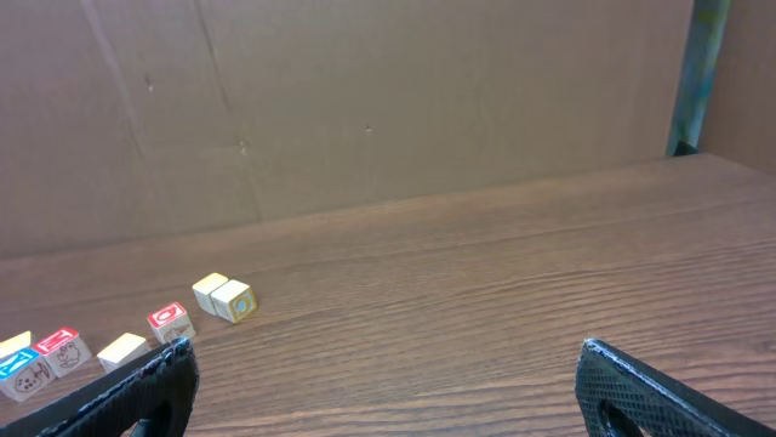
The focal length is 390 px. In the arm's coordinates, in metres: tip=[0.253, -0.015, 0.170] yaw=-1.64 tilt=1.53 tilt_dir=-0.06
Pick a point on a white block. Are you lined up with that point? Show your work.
White block: pixel (66, 352)
Where the gripper would land if lowered vertically: below the image
Error right in the image: about -0.335 m
Error up in the image: about 0.202 m
Image right, in the arm's axes = (cos(yaw), sin(yaw)) = (cos(-1.64), sin(-1.64)) = (-0.069, -0.998)
Image up, in the arm's axes = (-sin(yaw), cos(yaw)) = (0.998, -0.069)
Move = error right * image right + error up * image up = -0.335 * (-0.069, -0.998) + 0.202 * (0.998, -0.069) = (0.225, 0.320) m
New position = tip + move = (0.253, -0.015) + (0.225, 0.320) = (0.478, 0.305) m
Length of the move = sqrt(0.225^2 + 0.320^2) = 0.391 m
Lined up (within 0.02 m)? 0.391 >= 0.02, so no
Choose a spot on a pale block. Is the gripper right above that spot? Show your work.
Pale block: pixel (233, 296)
Where the gripper would land if lowered vertically: below the image
Error right in the image: about -0.182 m
Error up in the image: about 0.251 m
Image right, in the arm's axes = (cos(yaw), sin(yaw)) = (cos(-1.64), sin(-1.64)) = (-0.069, -0.998)
Image up, in the arm's axes = (-sin(yaw), cos(yaw)) = (0.998, -0.069)
Move = error right * image right + error up * image up = -0.182 * (-0.069, -0.998) + 0.251 * (0.998, -0.069) = (0.263, 0.164) m
New position = tip + move = (0.253, -0.015) + (0.263, 0.164) = (0.516, 0.149) m
Length of the move = sqrt(0.263^2 + 0.164^2) = 0.310 m
Lined up (within 0.02 m)? 0.310 >= 0.02, so no
